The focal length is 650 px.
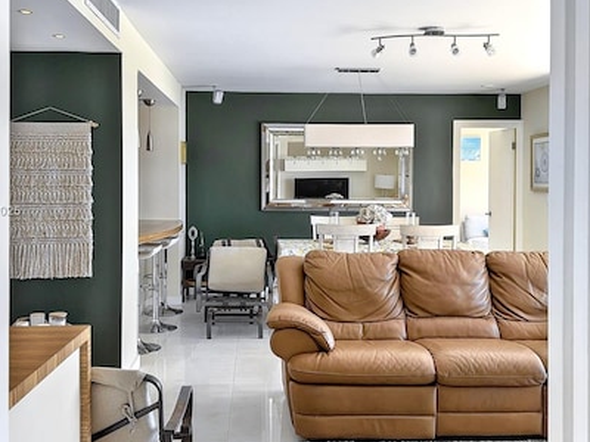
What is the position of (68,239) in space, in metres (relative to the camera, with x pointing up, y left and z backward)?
(-0.11, 1.40, -4.06)

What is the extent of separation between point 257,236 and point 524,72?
3.46 metres

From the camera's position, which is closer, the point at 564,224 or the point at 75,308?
the point at 564,224

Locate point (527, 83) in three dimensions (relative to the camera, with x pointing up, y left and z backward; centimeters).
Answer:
(149, -250, -699)

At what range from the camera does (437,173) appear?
7884 mm

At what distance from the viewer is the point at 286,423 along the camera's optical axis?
11.7ft

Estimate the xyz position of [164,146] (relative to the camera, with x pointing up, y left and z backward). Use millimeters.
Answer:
(808, 1413, -7096)

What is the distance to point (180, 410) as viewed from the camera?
6.97 feet

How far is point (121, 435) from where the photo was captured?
6.44ft

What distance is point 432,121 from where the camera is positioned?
25.7 ft

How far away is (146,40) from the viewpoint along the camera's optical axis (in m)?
4.92

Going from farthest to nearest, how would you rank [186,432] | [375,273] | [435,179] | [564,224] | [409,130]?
[435,179] > [409,130] > [375,273] > [186,432] > [564,224]

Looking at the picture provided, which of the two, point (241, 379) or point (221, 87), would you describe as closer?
point (241, 379)

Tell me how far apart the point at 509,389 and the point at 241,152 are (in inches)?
199

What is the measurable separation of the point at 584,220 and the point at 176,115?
660cm

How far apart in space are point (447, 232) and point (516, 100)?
3096mm

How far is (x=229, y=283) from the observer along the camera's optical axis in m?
5.74

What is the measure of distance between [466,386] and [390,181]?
15.9 feet

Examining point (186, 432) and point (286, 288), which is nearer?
point (186, 432)

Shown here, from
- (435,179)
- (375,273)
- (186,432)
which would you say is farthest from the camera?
(435,179)

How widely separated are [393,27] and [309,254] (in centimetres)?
172

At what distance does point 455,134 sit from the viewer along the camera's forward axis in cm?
785

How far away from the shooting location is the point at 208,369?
461 cm
